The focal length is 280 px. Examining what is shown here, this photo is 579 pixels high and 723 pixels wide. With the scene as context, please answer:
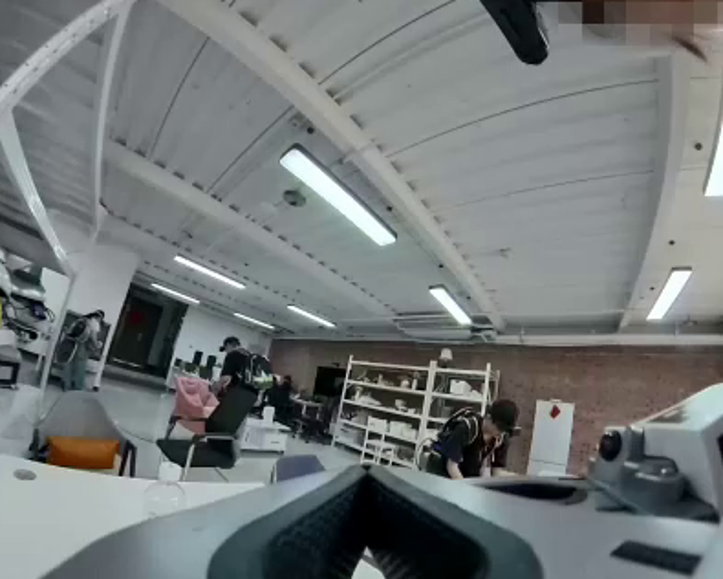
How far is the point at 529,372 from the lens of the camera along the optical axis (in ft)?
12.963

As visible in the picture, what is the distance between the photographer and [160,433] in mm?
2886

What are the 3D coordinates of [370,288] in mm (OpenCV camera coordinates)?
(152, -19, 4586)

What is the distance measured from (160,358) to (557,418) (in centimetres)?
707.0

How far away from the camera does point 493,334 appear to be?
4423mm

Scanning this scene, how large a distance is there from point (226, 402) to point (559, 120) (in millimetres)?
3262

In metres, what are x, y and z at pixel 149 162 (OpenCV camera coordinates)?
(-2.242, -1.438, 2.457)

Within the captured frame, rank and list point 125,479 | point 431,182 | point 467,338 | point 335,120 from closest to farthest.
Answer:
point 125,479 < point 335,120 < point 431,182 < point 467,338

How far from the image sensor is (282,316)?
5.714 m

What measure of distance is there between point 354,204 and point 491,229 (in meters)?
1.404

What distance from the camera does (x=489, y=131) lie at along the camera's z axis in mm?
1698

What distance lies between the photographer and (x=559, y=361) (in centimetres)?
374.3

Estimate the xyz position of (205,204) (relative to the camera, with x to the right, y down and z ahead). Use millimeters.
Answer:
(-1784, -1028, 2944)

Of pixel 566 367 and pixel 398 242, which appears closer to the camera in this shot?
pixel 398 242

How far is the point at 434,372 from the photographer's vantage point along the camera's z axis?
4534 millimetres

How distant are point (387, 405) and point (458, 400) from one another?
1.312 metres

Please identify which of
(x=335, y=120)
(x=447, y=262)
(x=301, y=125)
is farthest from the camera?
(x=447, y=262)

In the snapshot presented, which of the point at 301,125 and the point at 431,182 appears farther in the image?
the point at 431,182

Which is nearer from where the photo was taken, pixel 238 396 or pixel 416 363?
pixel 238 396

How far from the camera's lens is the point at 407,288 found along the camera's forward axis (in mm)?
4276

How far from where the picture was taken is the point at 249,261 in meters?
4.429

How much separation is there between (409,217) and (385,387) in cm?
340.0

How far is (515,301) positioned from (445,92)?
3.171 m
